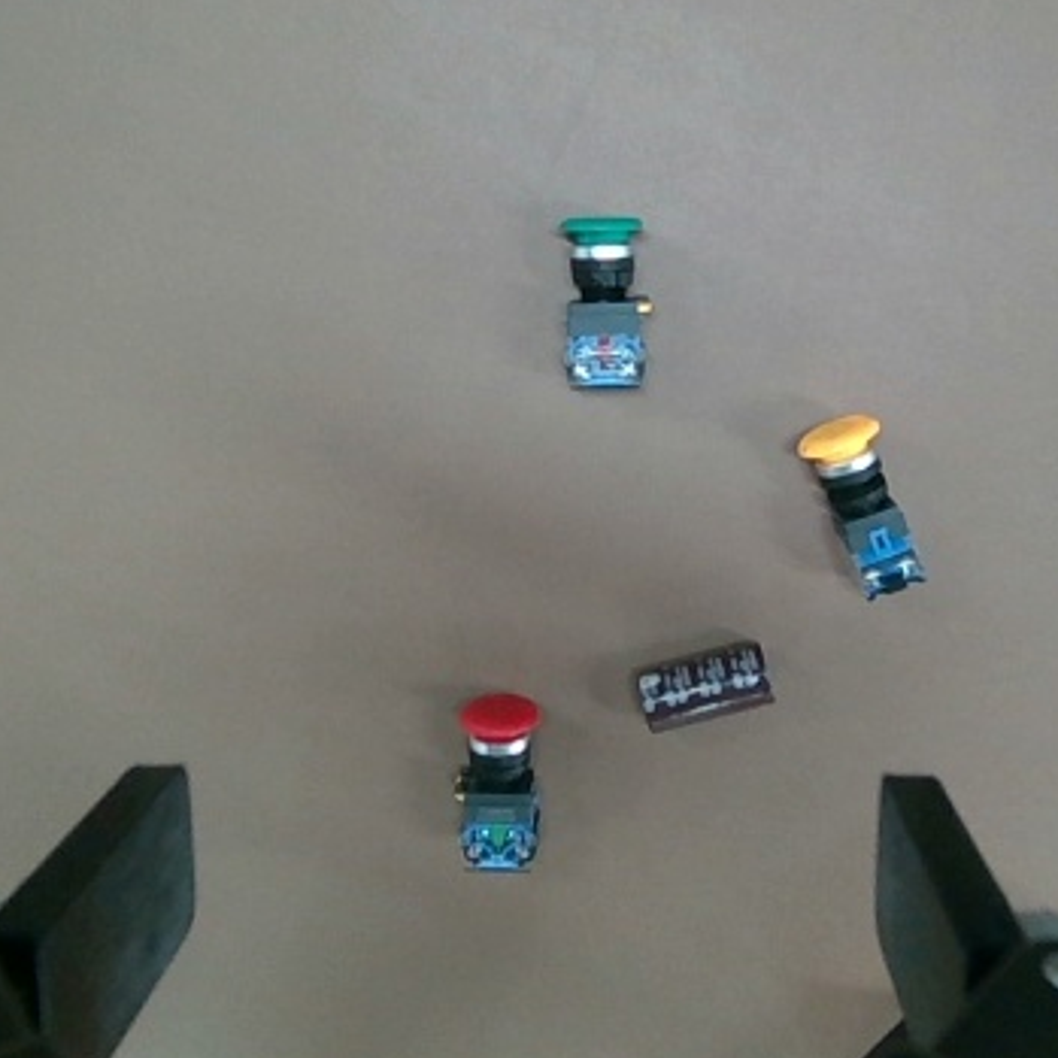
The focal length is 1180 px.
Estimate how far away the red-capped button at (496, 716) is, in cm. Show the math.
True size ≈ 3.7 cm
Opposite edges: (462, 716), (541, 716)
Apparent size = 541 − 462 = 79 px
Distance from the camera = focal length × true size / apparent size = 1180 × 3.7 / 79 = 55.3 cm
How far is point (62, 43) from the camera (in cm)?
55.3
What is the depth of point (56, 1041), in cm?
11.5
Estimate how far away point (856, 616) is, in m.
0.574
